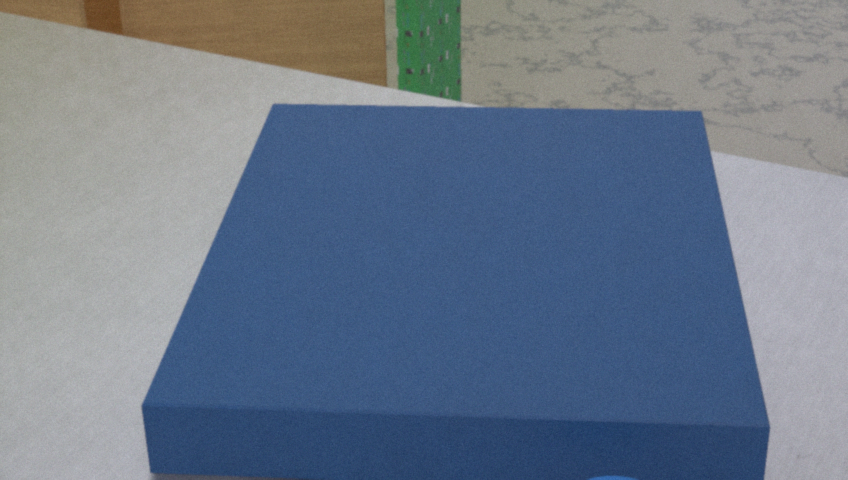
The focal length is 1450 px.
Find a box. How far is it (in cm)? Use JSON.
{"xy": [466, 305], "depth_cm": 51.8}
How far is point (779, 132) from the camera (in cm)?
273.3
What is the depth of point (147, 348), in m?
0.550
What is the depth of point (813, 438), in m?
0.493
